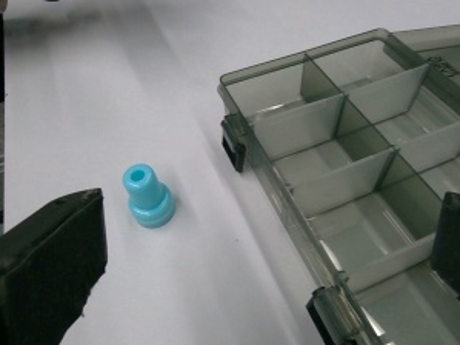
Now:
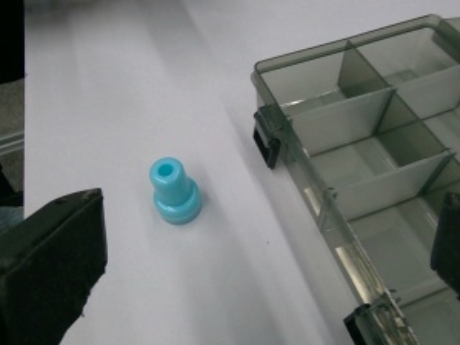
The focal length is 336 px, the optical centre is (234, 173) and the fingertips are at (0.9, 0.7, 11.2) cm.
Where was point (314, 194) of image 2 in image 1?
[276, 193]
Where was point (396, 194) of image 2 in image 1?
[353, 191]
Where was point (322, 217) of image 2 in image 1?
[284, 214]
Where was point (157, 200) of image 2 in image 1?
[132, 206]
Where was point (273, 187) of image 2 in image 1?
[241, 189]
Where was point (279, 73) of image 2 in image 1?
[242, 84]
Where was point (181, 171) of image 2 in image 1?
[153, 175]
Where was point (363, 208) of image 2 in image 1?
[325, 204]
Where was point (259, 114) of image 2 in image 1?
[225, 122]
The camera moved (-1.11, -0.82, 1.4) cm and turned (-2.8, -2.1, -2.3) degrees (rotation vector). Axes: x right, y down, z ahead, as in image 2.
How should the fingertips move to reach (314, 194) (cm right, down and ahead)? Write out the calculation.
In image 1: (276, 193)
Lens distortion: small
Corrected for the turn = (276, 193) rotated by (2.8, 2.1, 2.3) degrees = (288, 179)
Disparity in x = 288 − 314 = -26 px
Pixels from centre = 288 − 234 = 54 px
Depth = (focal length × move right − pixels from centre × move ahead) / disparity = (336 × (-1.11) − 54 × 1.4) / (-26) = (-372.96 − 75.6) / (-26) = -448.56 / (-26) = 17.3 cm
Right of the camera = (x − centre x) × depth / focal length = (314 − 234) × 17.3 / 336 = 4.1 cm
Down from the camera = (y − centre y) × depth / focal length = (194 − 173) × 17.3 / 336 = 1.1 cm
From the fingertips = (right, down, depth) − fingertips = (4.1, 1.1, 17.3) − (0.9, 0.7, 11.2) = (3.2, 0.4, 6.1) cm
Between the fingers? no
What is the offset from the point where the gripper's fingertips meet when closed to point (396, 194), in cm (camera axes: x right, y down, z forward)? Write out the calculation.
In image 1: (353, 191)
Lens distortion: small
Corrected for the turn = (353, 191) rotated by (2.8, 2.1, 2.3) degrees = (366, 180)
Disparity in x = 366 − 396 = -30 px
Pixels from centre = 366 − 234 = 132 px
Depth = (focal length × move right − pixels from centre × move ahead) / disparity = (336 × (-1.11) − 132 × 1.4) / (-30) = (-372.96 − 184.8) / (-30) = -557.76 / (-30) = 18.6 cm
Right of the camera = (x − centre x) × depth / focal length = (396 − 234) × 18.6 / 336 = 9.0 cm
Down from the camera = (y − centre y) × depth / focal length = (194 − 173) × 18.6 / 336 = 1.2 cm
From the fingertips = (right, down, depth) − fingertips = (9.0, 1.2, 18.6) − (0.9, 0.7, 11.2) = (8.1, 0.5, 7.4) cm
Between the fingers? no
